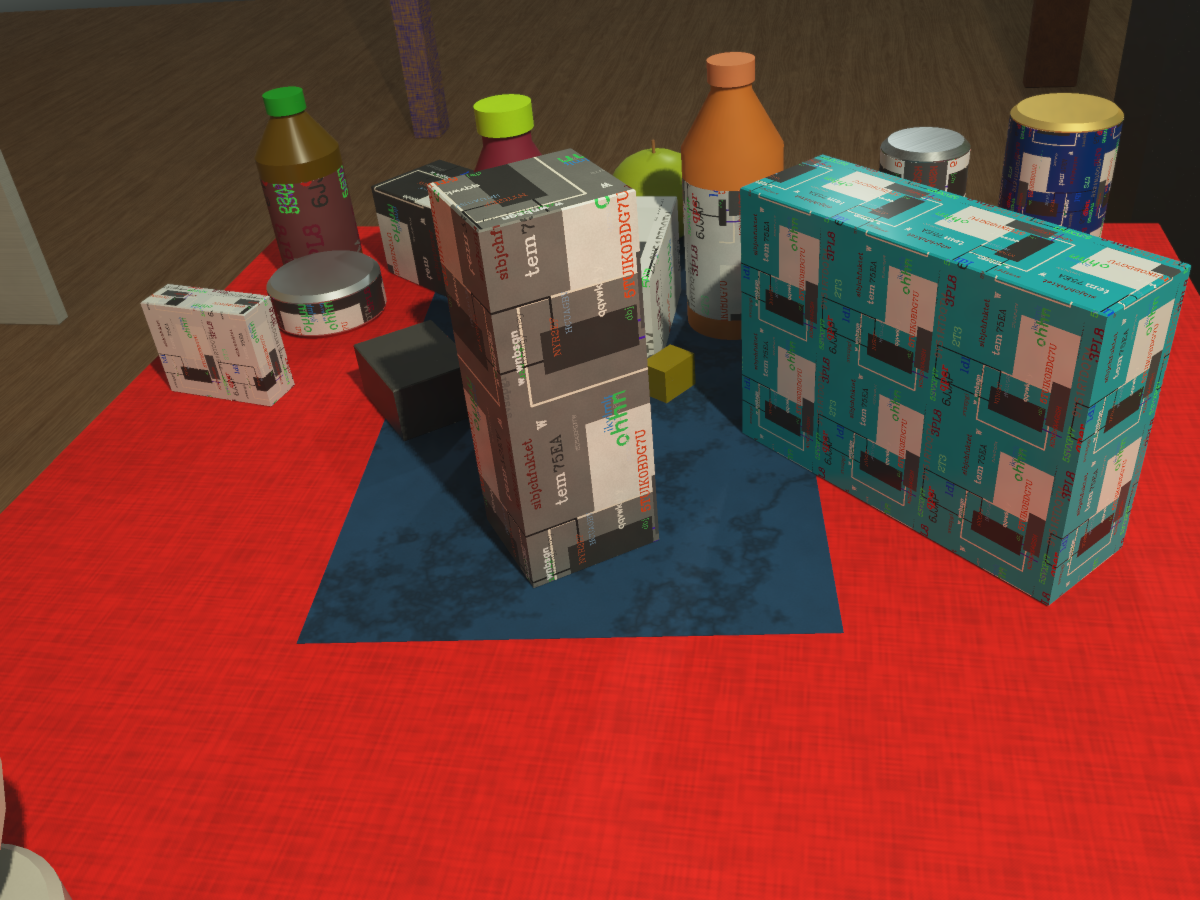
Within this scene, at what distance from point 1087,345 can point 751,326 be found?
204 mm

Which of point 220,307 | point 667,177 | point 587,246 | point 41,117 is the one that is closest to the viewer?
point 587,246

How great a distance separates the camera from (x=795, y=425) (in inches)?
24.30

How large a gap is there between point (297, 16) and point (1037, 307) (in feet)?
16.636

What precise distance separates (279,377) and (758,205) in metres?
0.352

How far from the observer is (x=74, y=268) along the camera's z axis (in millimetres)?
2762

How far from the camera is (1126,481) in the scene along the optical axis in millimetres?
517

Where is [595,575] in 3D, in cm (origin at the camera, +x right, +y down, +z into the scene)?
(-0.2, 6.5, 56.6)

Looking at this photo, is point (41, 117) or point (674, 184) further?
point (41, 117)

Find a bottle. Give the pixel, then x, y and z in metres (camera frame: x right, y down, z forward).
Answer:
[711,190], at (0.071, -0.166, 0.698)

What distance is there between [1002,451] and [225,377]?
496 millimetres

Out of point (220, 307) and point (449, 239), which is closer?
point (449, 239)

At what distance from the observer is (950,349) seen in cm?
50.4

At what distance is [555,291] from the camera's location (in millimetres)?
480

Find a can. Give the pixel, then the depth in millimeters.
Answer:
(1061, 159), 748 millimeters

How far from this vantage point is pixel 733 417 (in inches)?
26.64

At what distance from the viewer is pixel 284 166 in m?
0.824

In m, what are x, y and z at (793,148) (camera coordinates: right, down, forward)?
(0.537, -0.837, 3.035)

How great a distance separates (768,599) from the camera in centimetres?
54.1
